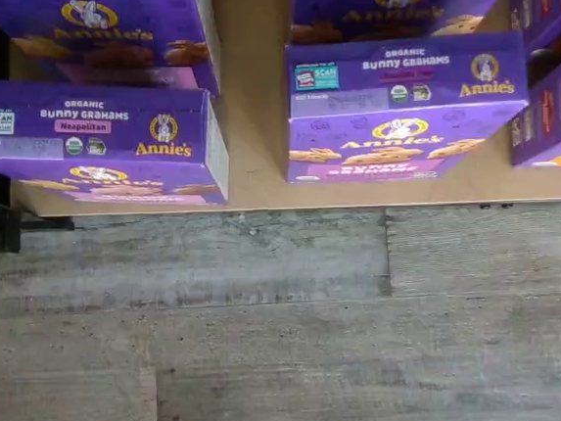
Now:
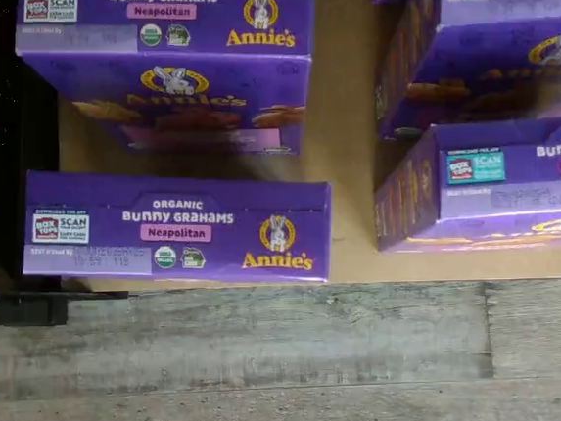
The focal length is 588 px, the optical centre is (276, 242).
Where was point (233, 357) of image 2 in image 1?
[168, 281]
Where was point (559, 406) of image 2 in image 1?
[447, 320]
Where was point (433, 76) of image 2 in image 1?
[306, 18]
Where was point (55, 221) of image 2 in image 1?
out of view
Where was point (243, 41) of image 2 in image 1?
out of view
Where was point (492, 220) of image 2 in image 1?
[333, 122]
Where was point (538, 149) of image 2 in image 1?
[364, 63]
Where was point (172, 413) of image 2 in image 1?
[114, 329]
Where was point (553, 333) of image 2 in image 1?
[443, 258]
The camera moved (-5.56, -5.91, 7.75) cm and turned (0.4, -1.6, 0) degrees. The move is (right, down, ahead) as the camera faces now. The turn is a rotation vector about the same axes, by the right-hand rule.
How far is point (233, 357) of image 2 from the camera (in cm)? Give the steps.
Match in image 1: (168, 281)
Lens distortion: small
Corrected for the turn = (168, 281) rotated by (-0.4, 1.6, 0) degrees = (185, 285)
Shift in y = 285 − 357 = -72 px
Pixels from centre = 285 − 242 = 43 px
Depth = (focal length × move down − pixels from centre × move ahead) ÷ shift = (588 × (-5.91) − 43 × 7.75) ÷ (-72) = (-3475.08 − 333.25) ÷ (-72) = -3808.33 ÷ (-72) = 52.9 cm
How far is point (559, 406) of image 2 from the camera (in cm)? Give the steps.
Match in image 1: (447, 320)
Lens distortion: small
Corrected for the turn = (447, 320) rotated by (-0.4, 1.6, 0) degrees = (465, 325)
Shift in x = 465 − 559 = -94 px
Pixels from centre = 465 − 276 = 189 px
Depth = (focal length × move right − pixels from centre × move ahead) ÷ shift = (588 × (-5.56) − 189 × 7.75) ÷ (-94) = (-3269.28 − 1464.75) ÷ (-94) = -4734.03 ÷ (-94) = 50.4 cm
